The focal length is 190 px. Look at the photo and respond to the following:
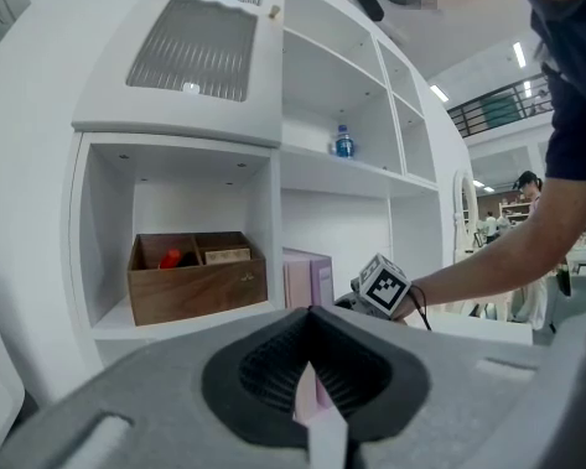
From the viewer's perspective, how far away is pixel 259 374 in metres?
0.07

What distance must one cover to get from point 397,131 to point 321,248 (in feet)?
1.50

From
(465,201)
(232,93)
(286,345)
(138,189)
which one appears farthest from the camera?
(465,201)

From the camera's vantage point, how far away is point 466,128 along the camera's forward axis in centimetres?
261.0

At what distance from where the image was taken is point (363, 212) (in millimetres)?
746

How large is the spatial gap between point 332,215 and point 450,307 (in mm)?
1353

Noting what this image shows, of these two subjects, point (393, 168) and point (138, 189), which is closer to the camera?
point (138, 189)

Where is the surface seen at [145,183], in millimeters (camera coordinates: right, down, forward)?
(-337, -109, 359)

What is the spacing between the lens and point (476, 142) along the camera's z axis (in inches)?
95.48

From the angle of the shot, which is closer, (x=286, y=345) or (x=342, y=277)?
(x=286, y=345)

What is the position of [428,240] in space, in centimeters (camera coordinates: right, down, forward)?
(55.7, 3.4, 66.3)

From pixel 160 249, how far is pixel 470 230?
2.25 meters

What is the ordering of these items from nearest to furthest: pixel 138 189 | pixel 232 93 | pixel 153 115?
pixel 153 115, pixel 232 93, pixel 138 189

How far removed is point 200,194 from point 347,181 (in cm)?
38.2

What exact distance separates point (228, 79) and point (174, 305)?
13.05 inches

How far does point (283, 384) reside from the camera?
0.08 meters

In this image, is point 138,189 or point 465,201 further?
point 465,201

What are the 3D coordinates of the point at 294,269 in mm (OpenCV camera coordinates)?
(2, 53, 285)

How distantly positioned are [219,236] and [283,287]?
0.540 feet

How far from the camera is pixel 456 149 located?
139.6 centimetres

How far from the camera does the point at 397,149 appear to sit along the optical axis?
0.47 m

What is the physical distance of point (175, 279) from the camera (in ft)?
0.73

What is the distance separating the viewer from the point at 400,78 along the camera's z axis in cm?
63.0
